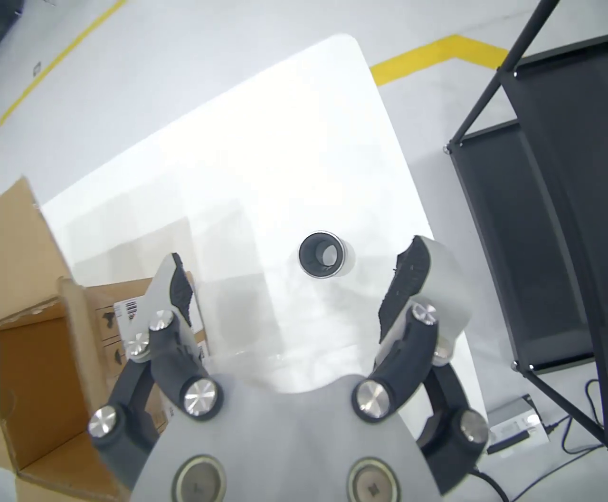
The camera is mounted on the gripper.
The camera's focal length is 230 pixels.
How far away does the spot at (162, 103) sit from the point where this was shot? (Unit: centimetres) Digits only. 125
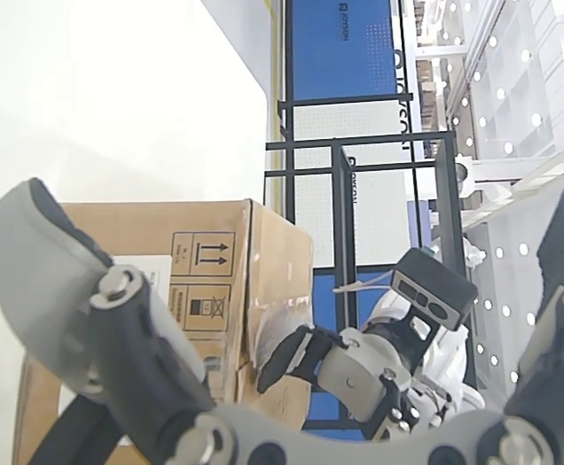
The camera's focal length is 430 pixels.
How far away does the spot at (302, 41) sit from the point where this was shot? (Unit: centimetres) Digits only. 369
